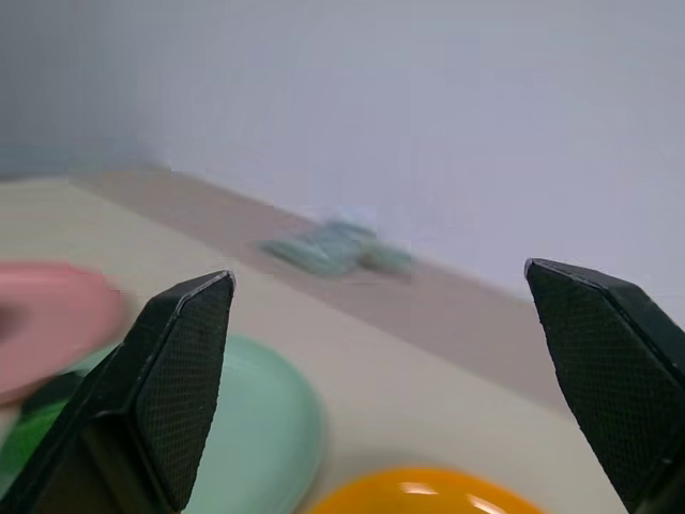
The distance from the camera to the surface at (621, 496) is 6.9 cm.
In this image, the surface at (358, 317) is behind the surface at (166, 493) by roughly 38.7 cm.
From the look of it, the surface at (417, 475) is 26.2 cm from the camera.
The distance between the lens and the surface at (635, 338) is 6.5 cm.
